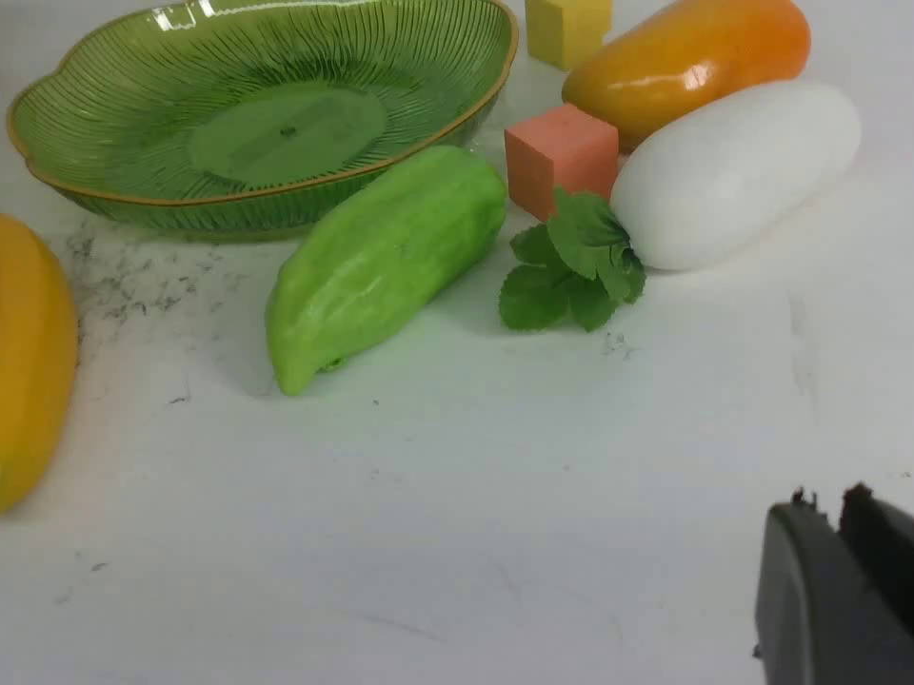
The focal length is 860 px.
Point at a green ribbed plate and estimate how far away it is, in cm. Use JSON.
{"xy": [227, 110], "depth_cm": 48.2}
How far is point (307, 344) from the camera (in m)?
0.298
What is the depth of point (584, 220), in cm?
32.1
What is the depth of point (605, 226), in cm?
32.8
